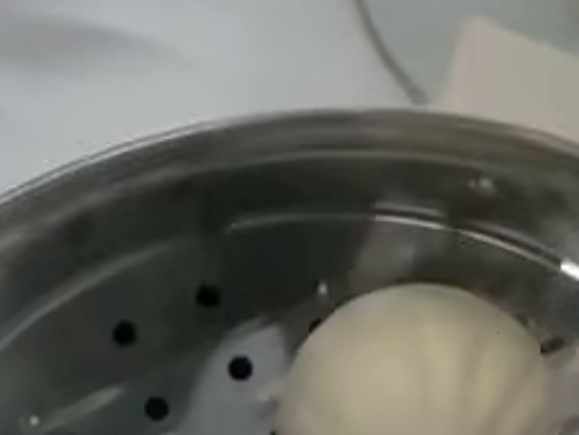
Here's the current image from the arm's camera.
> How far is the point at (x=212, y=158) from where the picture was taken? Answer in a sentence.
The camera sees the point at (x=212, y=158) at a depth of 18.1 centimeters.
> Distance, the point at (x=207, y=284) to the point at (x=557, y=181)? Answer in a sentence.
A straight line from the point at (x=207, y=284) to the point at (x=557, y=181) would be 10.1 centimeters long.
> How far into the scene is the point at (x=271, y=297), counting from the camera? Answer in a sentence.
From the lens, the point at (x=271, y=297) is about 23.7 centimeters away.
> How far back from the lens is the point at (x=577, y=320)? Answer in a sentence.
The point at (x=577, y=320) appears at a camera distance of 22.5 centimeters.
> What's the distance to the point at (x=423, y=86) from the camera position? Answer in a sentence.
From the viewpoint of this photo, the point at (x=423, y=86) is 40.5 centimeters away.
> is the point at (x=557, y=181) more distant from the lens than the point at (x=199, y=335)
No
